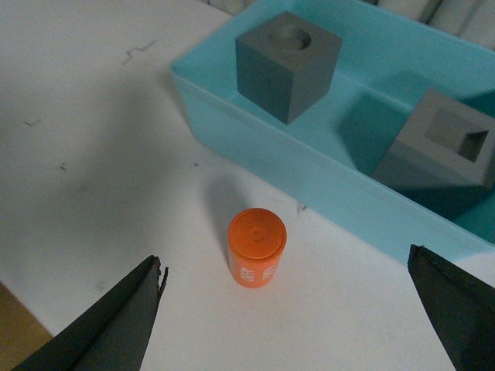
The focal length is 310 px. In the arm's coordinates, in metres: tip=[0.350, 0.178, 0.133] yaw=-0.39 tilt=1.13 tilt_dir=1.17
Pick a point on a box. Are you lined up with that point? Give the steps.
Box: pixel (320, 158)
Spot straight below the gripper: (250, 348)
Gap right in the picture ≈ 0.053 m
Gap up in the picture ≈ 0.128 m
Picture right, in the arm's axes = (cos(yaw), sin(yaw)) = (cos(-0.39), sin(-0.39)) = (0.925, -0.380)
Picture up, in the arm's axes = (-sin(yaw), cos(yaw)) = (0.380, 0.925)
Move = gap right * picture right + gap up * picture up = 0.053 * (0.925, -0.380) + 0.128 * (0.380, 0.925) = (0.098, 0.098) m
Target = tip + move = (0.350, 0.178) + (0.098, 0.098) = (0.448, 0.276) m
Distance to move = sqrt(0.098^2 + 0.098^2) = 0.139 m
Lined up (within 0.02 m)? 0.139 >= 0.02, so no
